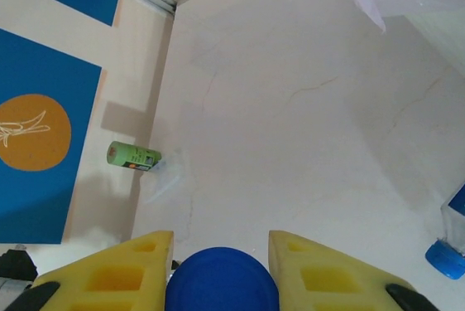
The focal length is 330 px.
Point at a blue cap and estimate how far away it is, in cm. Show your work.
Location: (440, 255)
Edges: (439, 271), (455, 249)
Apparent size = sqrt((455 - 439)**2 + (271 - 249)**2) = 27 px
Physical size ~ 2.4 cm
Distance = focal length * physical size / apparent size = 330 * 2.4 / 27 = 29.3 cm
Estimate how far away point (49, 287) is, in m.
0.062
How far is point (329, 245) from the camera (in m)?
0.403
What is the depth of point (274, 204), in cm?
47.9
